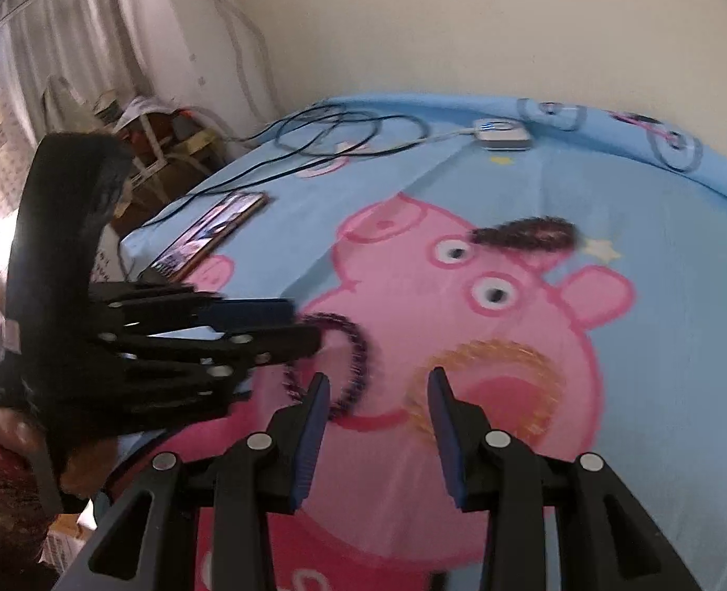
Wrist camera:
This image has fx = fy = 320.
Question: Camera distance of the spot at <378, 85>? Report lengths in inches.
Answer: 17.7 inches

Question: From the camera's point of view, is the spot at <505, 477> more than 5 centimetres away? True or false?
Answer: true

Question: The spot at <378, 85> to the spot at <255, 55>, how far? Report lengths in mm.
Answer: 329 millimetres

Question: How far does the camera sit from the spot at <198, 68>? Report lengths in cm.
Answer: 48.9 centimetres

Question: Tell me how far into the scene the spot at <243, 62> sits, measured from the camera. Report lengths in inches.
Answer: 21.0 inches

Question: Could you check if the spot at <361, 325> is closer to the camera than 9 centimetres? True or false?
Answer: false

